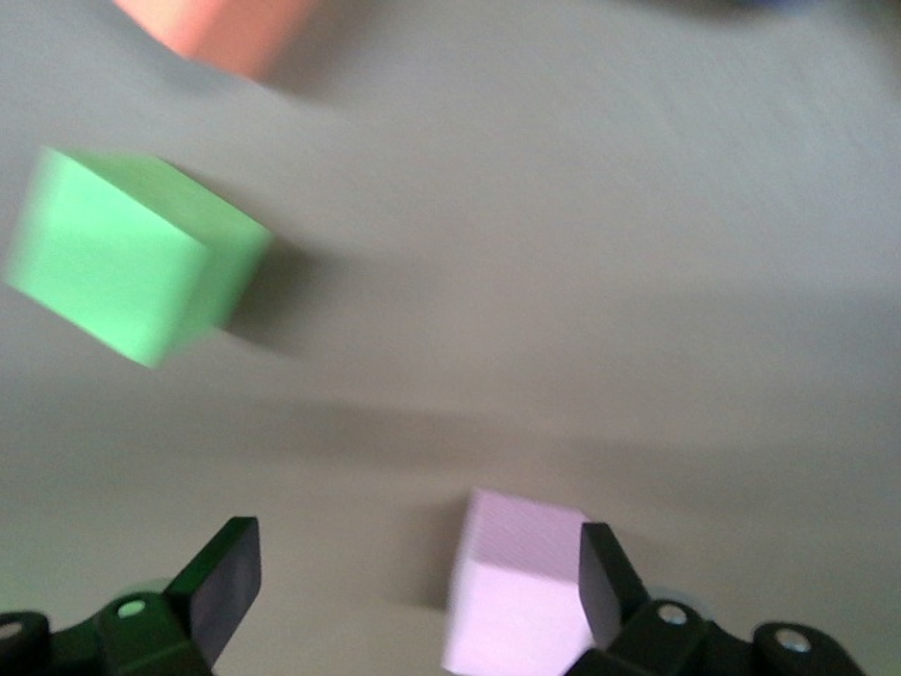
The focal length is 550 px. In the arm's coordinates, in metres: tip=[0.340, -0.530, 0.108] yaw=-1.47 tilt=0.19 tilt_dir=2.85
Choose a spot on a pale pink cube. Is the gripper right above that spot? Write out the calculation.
Pale pink cube: at (514, 578)
Where the gripper would land: (451, 406)
Error right in the image ~ 0.031 m
Error up in the image ~ -0.061 m
Image right, in the arm's axes = (cos(yaw), sin(yaw)) = (cos(-1.47), sin(-1.47)) = (0.101, -0.995)
Image up, in the arm's axes = (-sin(yaw), cos(yaw)) = (0.995, 0.101)
Move = error right * image right + error up * image up = 0.031 * (0.101, -0.995) + (-0.061) * (0.995, 0.101) = (-0.058, -0.037) m
Target = tip + move = (0.340, -0.530) + (-0.058, -0.037) = (0.282, -0.567) m
Length of the move = sqrt((-0.058)**2 + (-0.037)**2) = 0.069 m
Lined up (within 0.02 m)? 0.069 >= 0.02, so no
